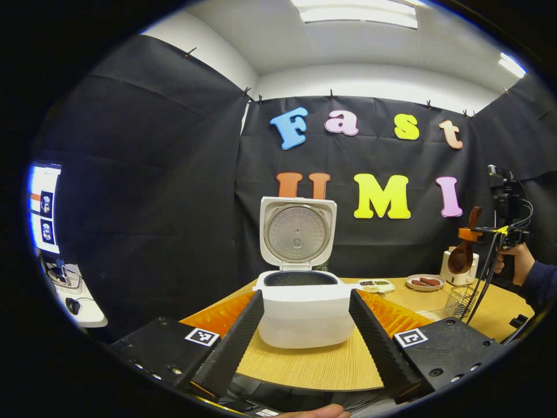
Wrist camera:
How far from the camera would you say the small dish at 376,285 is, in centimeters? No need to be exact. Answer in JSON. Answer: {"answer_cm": 64}
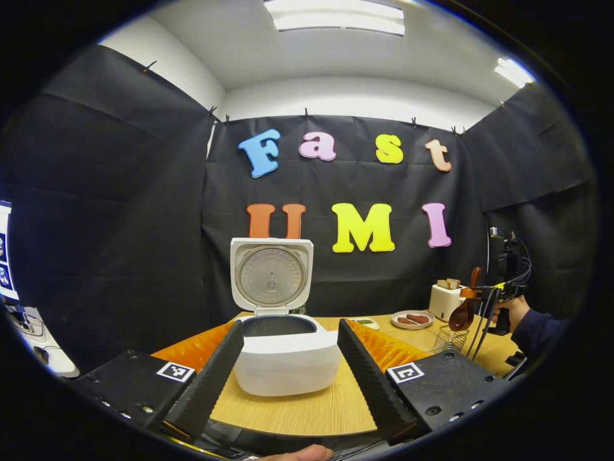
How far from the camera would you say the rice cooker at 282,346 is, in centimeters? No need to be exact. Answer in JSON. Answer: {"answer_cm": 29}
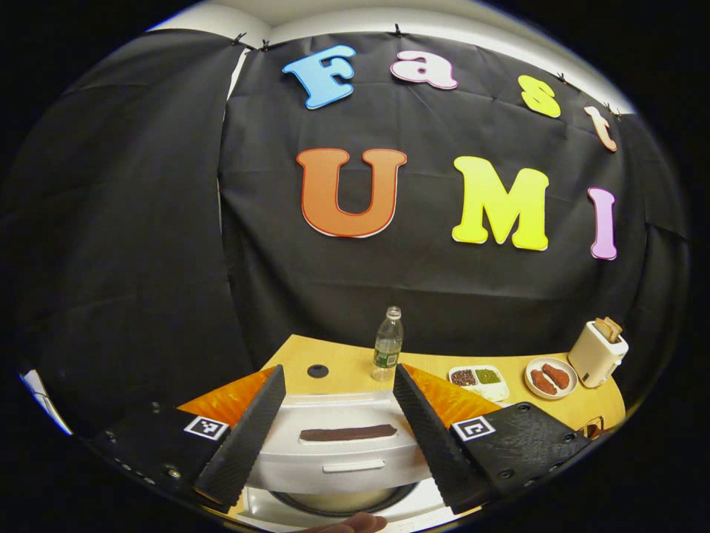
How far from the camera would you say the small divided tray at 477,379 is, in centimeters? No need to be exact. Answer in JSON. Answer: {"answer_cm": 45}
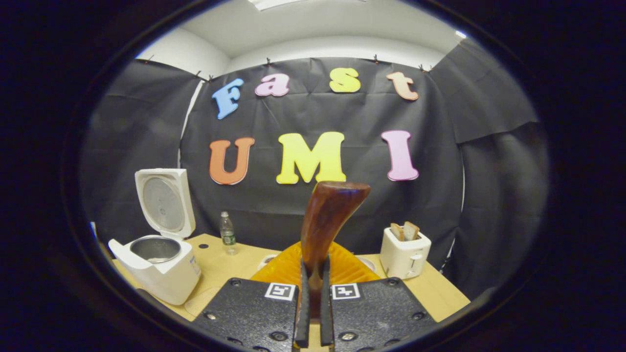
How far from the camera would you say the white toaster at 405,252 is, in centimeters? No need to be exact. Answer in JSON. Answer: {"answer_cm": 35}
